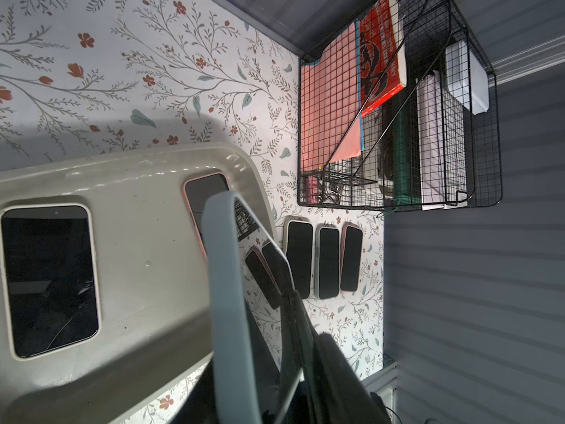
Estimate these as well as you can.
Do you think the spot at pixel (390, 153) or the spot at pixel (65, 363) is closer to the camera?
the spot at pixel (65, 363)
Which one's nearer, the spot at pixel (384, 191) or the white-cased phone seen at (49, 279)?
the white-cased phone seen at (49, 279)
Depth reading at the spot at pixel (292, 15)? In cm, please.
43.7 centimeters
